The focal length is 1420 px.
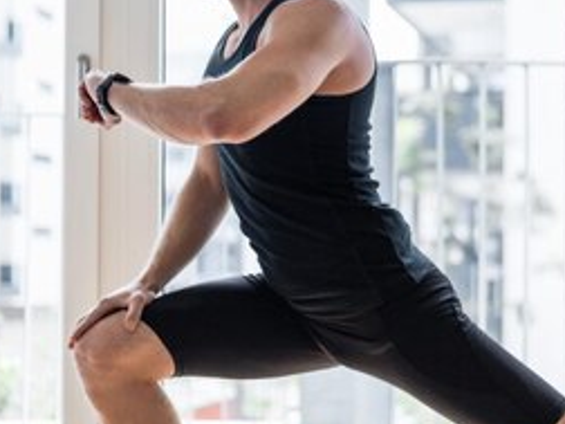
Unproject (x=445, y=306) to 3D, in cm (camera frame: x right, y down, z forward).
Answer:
(25, 15, 219)

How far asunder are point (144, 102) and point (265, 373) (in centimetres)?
53

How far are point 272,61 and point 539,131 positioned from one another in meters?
2.02

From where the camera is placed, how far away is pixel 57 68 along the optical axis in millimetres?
4398

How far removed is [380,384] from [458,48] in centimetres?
90

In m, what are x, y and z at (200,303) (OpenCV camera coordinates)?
(-0.13, 0.15, 2.30)

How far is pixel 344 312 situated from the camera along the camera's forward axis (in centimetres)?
220

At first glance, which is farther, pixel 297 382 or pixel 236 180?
pixel 297 382

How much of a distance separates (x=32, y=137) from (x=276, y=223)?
2291 mm

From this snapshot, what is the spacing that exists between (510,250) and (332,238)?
72.9 inches

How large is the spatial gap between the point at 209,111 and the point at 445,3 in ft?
5.13

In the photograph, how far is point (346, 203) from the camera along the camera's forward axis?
222cm

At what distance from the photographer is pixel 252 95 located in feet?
6.74

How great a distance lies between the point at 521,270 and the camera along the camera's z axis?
13.0 feet

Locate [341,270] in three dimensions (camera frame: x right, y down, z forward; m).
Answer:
(0.09, 0.09, 2.19)

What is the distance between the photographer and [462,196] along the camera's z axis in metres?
3.91

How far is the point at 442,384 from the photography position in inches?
84.2

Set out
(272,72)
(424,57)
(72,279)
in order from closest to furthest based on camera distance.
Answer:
(272,72) < (72,279) < (424,57)

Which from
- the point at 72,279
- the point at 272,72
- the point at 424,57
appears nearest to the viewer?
the point at 272,72

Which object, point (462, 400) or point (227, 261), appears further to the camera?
point (227, 261)

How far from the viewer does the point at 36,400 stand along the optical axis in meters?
4.45

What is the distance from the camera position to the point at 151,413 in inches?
90.6

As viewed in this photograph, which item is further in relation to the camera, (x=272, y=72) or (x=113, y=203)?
(x=113, y=203)
